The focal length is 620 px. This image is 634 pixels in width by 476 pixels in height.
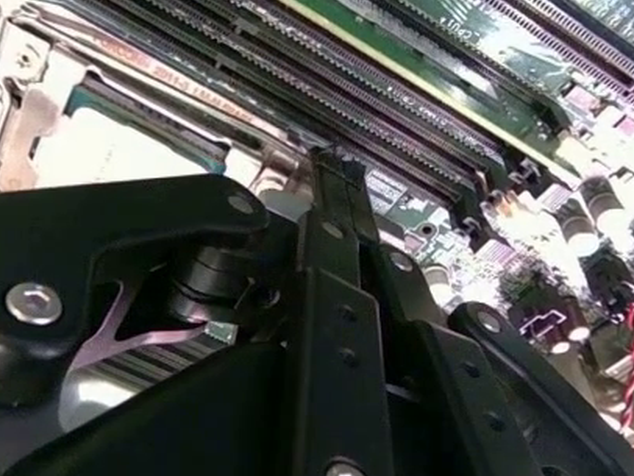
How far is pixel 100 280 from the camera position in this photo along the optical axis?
0.089 meters

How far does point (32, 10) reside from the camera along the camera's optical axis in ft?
0.460

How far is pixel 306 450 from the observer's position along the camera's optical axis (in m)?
0.065

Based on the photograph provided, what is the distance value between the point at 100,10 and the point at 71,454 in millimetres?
111

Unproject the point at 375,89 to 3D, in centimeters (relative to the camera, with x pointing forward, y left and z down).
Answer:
(14.8, -1.4, -3.5)

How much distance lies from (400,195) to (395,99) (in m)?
0.031

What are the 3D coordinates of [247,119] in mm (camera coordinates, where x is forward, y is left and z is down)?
(155, 18, -30)

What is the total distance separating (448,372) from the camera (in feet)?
0.297

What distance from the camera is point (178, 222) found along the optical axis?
0.100 meters

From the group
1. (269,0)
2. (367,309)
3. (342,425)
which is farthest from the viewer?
(269,0)

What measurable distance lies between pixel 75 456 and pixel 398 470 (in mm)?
40

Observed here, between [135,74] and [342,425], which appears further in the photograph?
[135,74]

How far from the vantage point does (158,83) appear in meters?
0.150

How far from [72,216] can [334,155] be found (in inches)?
3.27

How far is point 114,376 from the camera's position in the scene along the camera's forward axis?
0.221 m

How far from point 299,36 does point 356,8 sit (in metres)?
0.014

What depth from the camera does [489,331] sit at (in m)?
0.116

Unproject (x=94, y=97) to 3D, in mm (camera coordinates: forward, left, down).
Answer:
(150, 55, -35)

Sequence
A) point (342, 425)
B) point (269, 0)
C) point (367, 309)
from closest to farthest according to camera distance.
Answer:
point (342, 425) → point (367, 309) → point (269, 0)

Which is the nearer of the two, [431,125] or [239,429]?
[239,429]

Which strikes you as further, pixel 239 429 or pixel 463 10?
pixel 463 10

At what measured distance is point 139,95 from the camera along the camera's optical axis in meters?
0.150

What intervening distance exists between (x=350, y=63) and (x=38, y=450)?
0.109 m
